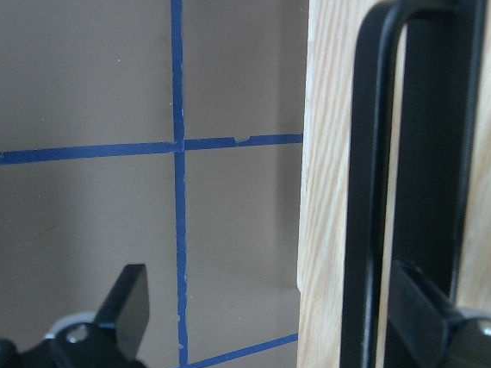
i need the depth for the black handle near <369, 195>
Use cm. About 12.3 centimeters
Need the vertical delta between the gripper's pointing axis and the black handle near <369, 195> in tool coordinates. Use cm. Up 3.9 centimeters
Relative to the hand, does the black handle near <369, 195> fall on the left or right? Right
